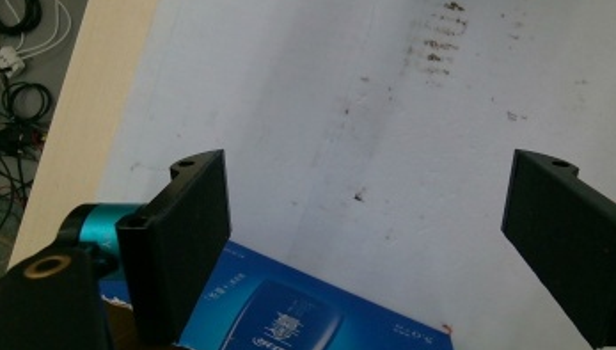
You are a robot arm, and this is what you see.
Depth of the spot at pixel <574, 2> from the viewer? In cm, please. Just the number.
29
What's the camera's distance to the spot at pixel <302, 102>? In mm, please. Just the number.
344
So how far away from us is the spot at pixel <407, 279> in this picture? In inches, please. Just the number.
13
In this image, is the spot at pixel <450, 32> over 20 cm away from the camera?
Yes.
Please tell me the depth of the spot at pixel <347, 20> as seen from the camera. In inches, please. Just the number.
13
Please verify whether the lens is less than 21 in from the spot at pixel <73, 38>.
No.
